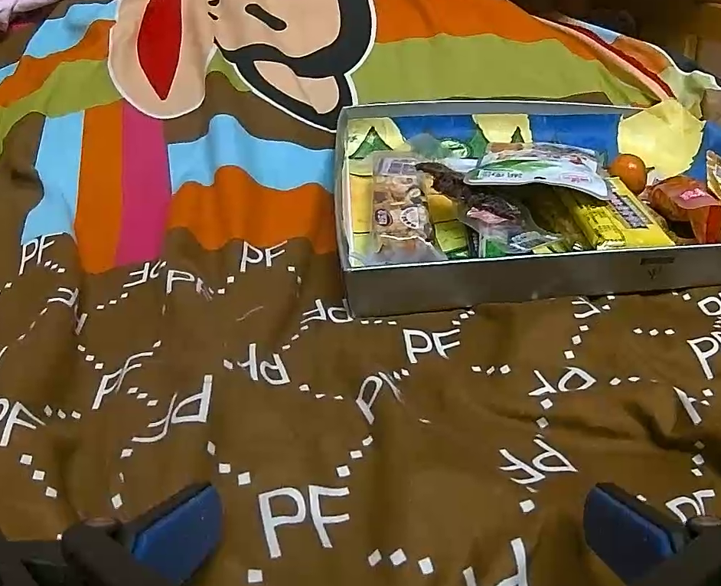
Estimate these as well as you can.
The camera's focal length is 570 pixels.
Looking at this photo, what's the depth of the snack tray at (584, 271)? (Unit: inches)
12.1
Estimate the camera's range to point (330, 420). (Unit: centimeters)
22.1
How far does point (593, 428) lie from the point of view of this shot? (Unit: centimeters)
21.7
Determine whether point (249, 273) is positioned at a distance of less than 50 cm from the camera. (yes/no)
yes
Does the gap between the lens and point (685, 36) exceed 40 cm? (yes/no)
yes
